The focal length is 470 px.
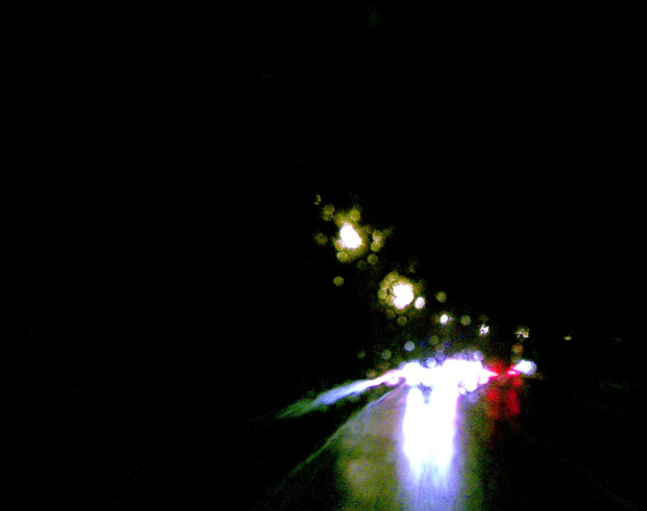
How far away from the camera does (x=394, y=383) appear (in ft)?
101

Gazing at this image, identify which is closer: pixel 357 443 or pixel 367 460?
pixel 367 460

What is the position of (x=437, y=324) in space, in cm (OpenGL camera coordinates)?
(1589, -935, -6642)

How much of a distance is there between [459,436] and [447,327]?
59334mm

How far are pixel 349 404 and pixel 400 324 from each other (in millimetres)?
26638

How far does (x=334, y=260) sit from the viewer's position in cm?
1959

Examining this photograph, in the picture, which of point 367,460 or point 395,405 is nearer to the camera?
point 367,460

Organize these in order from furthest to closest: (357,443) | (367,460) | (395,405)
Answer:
(395,405) → (357,443) → (367,460)

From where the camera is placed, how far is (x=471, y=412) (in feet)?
44.0

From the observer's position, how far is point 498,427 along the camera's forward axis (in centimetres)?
1016

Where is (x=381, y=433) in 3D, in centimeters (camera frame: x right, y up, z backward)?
(118, -399, -1024)

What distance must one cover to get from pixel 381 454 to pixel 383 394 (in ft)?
46.6

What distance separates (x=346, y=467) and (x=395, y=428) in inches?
160

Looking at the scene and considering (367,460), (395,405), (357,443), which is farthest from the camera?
(395,405)

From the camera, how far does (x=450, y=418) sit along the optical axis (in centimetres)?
1219

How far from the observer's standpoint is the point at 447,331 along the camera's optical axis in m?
65.8

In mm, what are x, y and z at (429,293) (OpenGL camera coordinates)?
(9296, -3111, -42263)

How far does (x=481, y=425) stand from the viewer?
10.6 meters

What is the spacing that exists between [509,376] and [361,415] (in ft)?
43.3

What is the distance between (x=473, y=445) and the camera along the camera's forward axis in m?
8.19

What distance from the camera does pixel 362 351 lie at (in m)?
74.6

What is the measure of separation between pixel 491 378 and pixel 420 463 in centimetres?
1870
